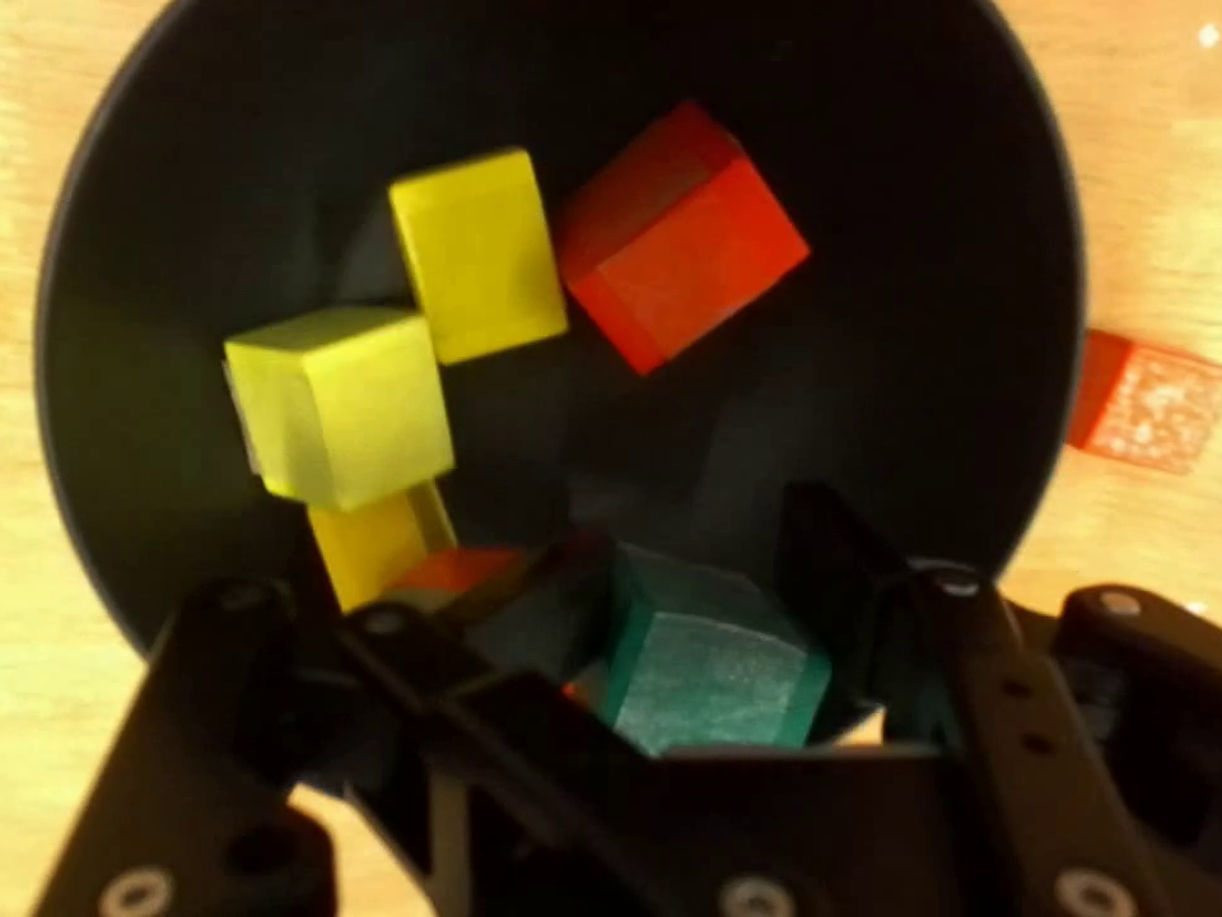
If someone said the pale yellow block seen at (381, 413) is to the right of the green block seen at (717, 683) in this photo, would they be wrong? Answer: Yes
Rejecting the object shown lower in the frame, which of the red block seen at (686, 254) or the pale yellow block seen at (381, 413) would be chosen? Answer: The red block
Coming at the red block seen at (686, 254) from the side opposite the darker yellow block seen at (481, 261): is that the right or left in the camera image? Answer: Right
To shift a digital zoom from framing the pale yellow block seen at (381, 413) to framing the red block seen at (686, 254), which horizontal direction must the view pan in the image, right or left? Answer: Right
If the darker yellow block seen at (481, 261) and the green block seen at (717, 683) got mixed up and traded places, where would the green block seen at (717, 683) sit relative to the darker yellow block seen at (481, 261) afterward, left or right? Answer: Left
